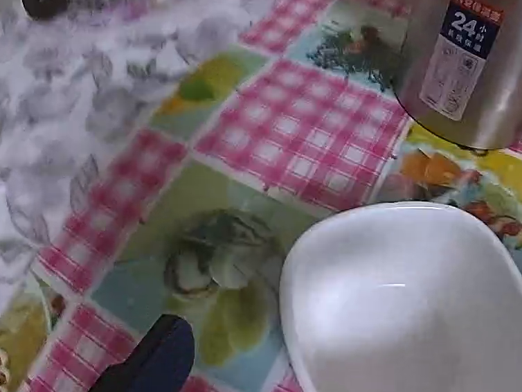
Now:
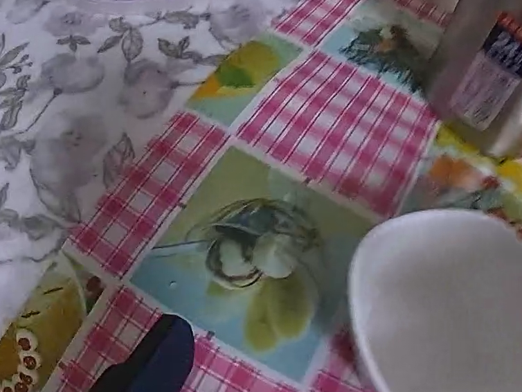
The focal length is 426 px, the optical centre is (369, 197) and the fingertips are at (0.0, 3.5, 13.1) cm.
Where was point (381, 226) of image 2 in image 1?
[322, 224]
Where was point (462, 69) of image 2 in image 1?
[427, 58]
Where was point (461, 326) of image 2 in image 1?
[427, 332]
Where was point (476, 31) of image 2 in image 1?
[436, 14]
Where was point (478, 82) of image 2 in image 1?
[444, 69]
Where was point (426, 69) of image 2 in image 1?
[397, 66]
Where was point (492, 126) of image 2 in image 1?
[467, 115]
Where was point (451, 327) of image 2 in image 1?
[416, 333]
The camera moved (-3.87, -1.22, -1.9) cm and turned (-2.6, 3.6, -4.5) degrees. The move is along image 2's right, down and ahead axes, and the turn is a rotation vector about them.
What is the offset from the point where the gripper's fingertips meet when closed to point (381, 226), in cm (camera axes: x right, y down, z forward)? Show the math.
Match in image 1: (322, 224)
Lens distortion: small
Without the rotation = (322, 224) rotated by (2.6, -3.6, 4.5) degrees = (294, 200)
Parallax in x = 294 - 381 = -87 px
Pixels from centre = 294 - 369 = -75 px
Depth = (focal length · move right - pixels from centre · move ahead) / parallax = (426 · (-3.87) - (-75) · (-1.9)) / (-87) = (-1648.62 - 142.5) / (-87) = -1791.12 / (-87) = 20.6 cm
Right of the camera = (x - centre x) · depth / focal length = (381 - 369) · 20.6 / 426 = 0.6 cm
Down from the camera = (y - centre y) · depth / focal length = (226 - 197) · 20.6 / 426 = 1.4 cm
From the fingertips = (right, down, depth) - fingertips = (0.6, 1.4, 20.6) - (0.0, 3.5, 13.1) = (0.6, -2.1, 7.5) cm
Between the fingers? no
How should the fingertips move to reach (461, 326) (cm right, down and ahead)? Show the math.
Match in image 1: (427, 332)
Lens distortion: small
Without the rotation = (427, 332) rotated by (2.6, -3.6, 4.5) degrees = (390, 313)
Parallax in x = 390 - 461 = -71 px
Pixels from centre = 390 - 369 = 21 px
Depth = (focal length · move right - pixels from centre · move ahead) / parallax = (426 · (-3.87) - 21 · (-1.9)) / (-71) = (-1648.62 - (-39.9)) / (-71) = -1608.72 / (-71) = 22.7 cm
Right of the camera ≈ 5.1 cm
Down from the camera ≈ 7.2 cm
From the fingertips = (right, down, depth) - fingertips = (5.1, 7.2, 22.7) - (0.0, 3.5, 13.1) = (5.1, 3.7, 9.6) cm
Between the fingers? no
